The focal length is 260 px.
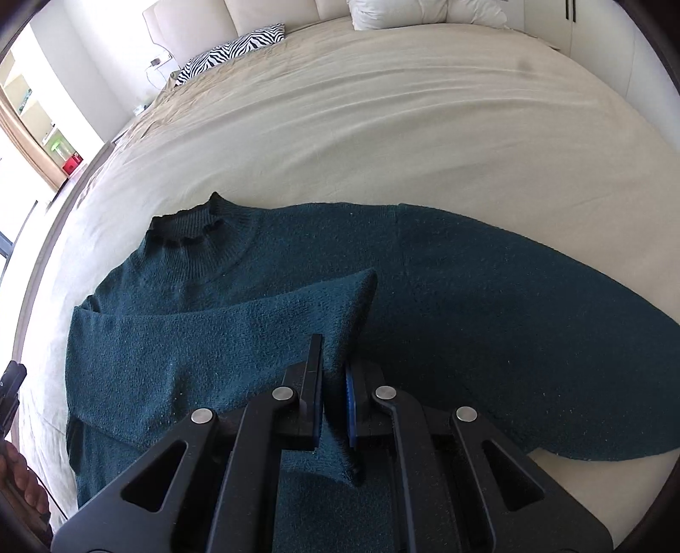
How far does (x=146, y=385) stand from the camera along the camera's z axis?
172 millimetres

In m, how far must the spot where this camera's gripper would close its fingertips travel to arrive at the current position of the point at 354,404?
0.053

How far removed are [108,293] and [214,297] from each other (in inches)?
7.45

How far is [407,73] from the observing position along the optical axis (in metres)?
0.344

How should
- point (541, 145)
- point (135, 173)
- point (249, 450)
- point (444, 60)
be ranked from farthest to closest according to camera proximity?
point (135, 173), point (444, 60), point (541, 145), point (249, 450)

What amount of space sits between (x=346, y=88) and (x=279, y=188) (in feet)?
0.798

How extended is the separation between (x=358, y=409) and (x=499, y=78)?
20.83 inches

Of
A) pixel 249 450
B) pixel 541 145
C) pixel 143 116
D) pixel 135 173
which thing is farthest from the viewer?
pixel 143 116

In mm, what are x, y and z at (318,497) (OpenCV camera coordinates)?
(-8, 135, 117)

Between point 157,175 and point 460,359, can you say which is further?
point 157,175

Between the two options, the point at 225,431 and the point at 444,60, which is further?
the point at 444,60

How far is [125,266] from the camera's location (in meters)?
0.248

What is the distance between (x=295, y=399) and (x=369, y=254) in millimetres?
131

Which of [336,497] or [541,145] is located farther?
[541,145]

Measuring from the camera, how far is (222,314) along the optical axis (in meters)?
0.187

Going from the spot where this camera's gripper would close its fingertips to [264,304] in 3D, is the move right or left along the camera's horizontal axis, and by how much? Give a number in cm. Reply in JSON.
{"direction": "left", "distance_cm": 4.8}

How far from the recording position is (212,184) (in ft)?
0.985

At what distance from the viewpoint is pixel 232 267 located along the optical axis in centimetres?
21.5

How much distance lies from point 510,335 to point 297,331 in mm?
138

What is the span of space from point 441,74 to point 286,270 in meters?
0.423

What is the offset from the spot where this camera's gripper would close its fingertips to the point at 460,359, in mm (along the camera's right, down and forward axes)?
(76, 15, 10)

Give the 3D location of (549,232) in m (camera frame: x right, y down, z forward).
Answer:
(0.182, -0.035, 0.163)

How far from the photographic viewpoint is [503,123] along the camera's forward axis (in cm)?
23.5

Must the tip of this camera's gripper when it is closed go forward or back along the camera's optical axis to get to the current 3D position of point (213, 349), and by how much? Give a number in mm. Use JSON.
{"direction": "forward", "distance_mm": 44}

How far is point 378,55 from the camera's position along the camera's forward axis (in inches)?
16.59

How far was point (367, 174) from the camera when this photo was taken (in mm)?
238

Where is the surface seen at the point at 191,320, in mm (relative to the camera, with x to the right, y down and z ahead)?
(-116, 38, 193)
